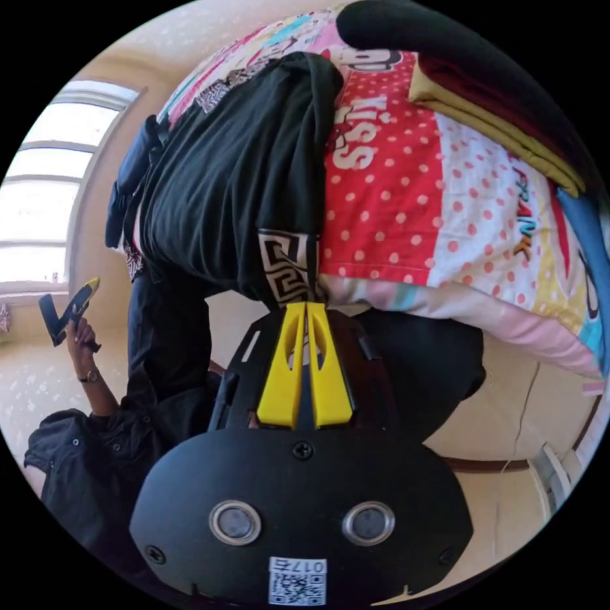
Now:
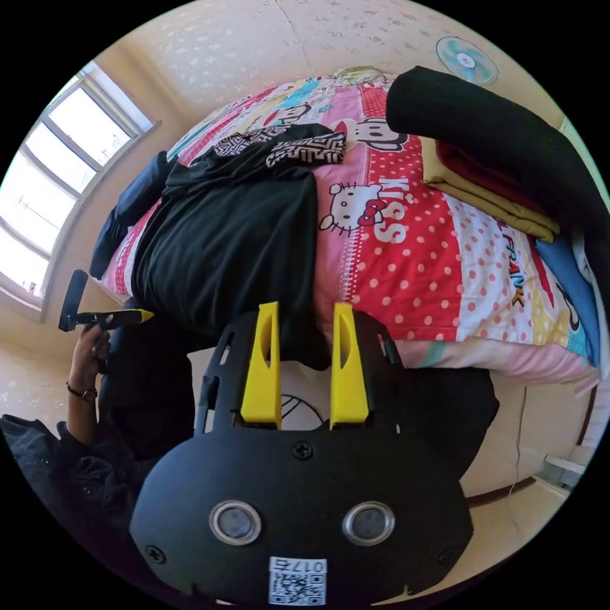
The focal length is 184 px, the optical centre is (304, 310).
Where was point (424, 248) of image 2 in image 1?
[393, 173]
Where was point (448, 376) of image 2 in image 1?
[424, 328]
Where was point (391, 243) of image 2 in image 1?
[353, 169]
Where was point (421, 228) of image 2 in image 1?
[394, 150]
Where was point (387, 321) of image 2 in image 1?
[345, 258]
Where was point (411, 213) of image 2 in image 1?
[385, 133]
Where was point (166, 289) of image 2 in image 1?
[166, 244]
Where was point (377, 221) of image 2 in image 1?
[338, 146]
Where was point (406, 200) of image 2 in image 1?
[380, 120]
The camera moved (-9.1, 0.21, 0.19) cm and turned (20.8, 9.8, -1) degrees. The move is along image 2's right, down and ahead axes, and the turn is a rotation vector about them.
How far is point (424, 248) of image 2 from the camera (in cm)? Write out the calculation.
In image 1: (393, 173)
Lens distortion: too large to triangulate
Depth by eye ≈ 20.3 cm
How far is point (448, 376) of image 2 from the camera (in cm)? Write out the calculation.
In image 1: (424, 328)
Lens distortion: too large to triangulate
Depth by eye ≈ 21.0 cm
